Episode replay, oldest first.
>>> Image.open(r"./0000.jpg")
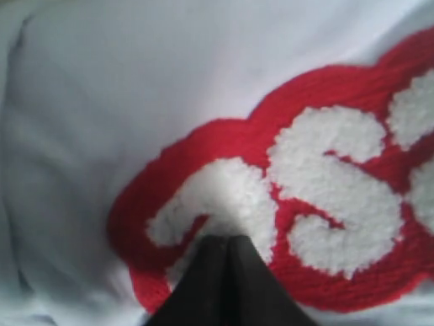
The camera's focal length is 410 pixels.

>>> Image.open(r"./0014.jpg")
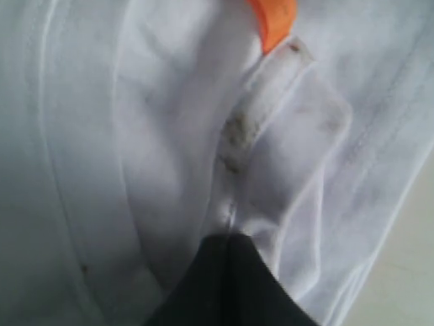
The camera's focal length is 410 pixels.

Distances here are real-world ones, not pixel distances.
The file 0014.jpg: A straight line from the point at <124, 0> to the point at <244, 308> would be 81mm long.
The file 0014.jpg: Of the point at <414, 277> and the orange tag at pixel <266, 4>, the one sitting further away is the point at <414, 277>.
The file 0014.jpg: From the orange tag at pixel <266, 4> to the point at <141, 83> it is 39mm.
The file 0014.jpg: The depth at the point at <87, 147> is 111mm.
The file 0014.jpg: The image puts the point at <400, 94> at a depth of 127mm.
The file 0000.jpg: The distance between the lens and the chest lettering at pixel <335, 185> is 115mm.
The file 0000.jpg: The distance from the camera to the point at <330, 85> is 114mm.
